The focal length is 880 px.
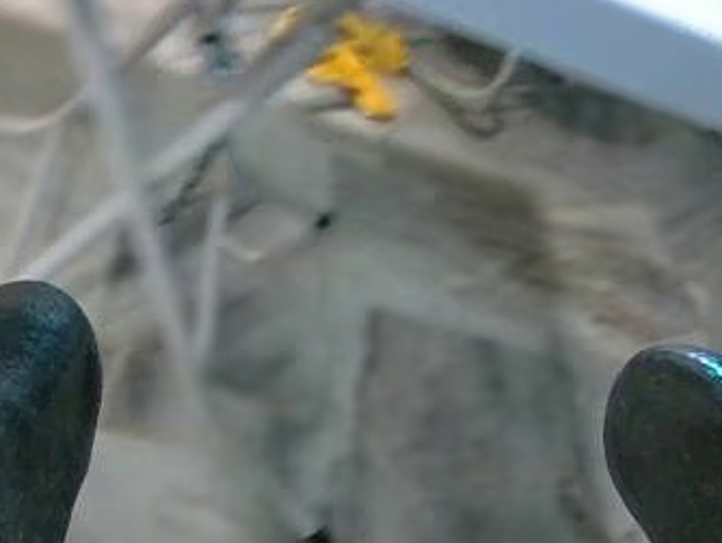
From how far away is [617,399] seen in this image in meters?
0.104

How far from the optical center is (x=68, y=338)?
0.093m

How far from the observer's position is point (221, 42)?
2.805 ft

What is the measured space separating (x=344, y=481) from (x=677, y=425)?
993 mm

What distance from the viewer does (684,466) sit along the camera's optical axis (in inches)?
3.52

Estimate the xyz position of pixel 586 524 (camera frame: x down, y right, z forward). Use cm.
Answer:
(34.0, 30.3, 117.7)

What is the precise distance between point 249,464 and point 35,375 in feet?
3.125

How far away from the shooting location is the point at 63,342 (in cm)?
9.2

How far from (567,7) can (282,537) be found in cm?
72.4

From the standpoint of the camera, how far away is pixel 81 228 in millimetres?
785

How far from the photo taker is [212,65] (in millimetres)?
838

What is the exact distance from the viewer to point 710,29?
1.379 feet

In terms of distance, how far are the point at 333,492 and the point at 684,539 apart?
0.978 meters

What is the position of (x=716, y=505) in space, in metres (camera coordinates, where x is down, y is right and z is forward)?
(0.022, 0.033, 0.083)

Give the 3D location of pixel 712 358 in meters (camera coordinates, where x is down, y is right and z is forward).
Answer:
(0.009, 0.036, 0.092)

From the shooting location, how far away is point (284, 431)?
1.067 meters
